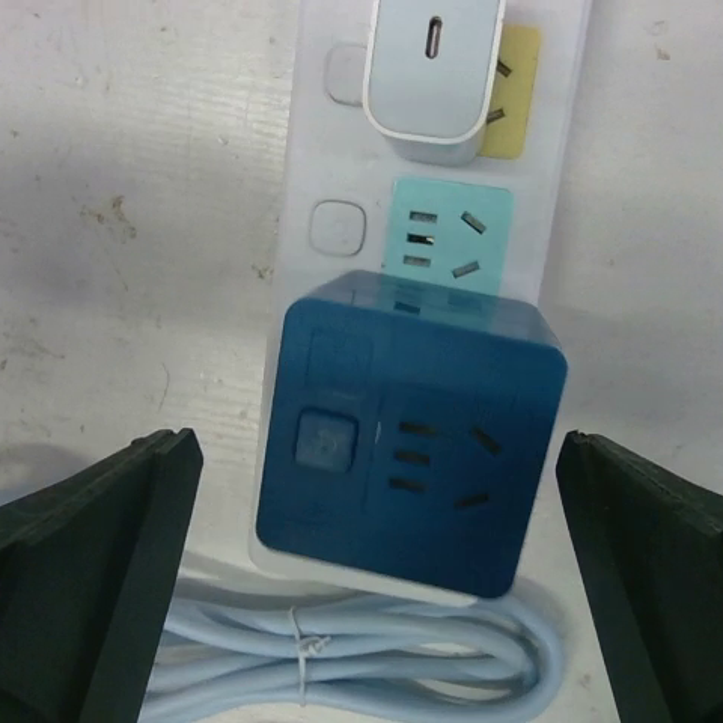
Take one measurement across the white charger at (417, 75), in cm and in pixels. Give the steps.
Actual size ≈ 2.8 cm
Opposite edges: (363, 69), (493, 85)
Size in pixels = √((493 − 363)² + (85 − 69)²) = 131 px
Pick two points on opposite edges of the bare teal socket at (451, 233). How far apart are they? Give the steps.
Actual size ≈ 3.4 cm
Opposite edges: (387, 224), (506, 242)
Size in pixels = √((506 − 387)² + (242 − 224)²) = 120 px
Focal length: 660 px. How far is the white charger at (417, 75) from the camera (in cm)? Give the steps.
Distance = focal length × actual size / size in pixels = 660 × 2.8 / 131 = 14.1 cm
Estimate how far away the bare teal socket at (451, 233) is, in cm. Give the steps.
Distance = focal length × actual size / size in pixels = 660 × 3.4 / 120 = 18.7 cm
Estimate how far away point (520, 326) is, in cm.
14.4
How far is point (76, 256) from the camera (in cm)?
23.2
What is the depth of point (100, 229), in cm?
22.9
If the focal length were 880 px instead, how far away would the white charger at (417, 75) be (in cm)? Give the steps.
Distance = focal length × actual size / size in pixels = 880 × 2.8 / 131 = 18.8 cm
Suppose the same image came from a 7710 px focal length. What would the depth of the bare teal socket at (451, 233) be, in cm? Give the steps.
Distance = focal length × actual size / size in pixels = 7710 × 3.4 / 120 = 218.4 cm
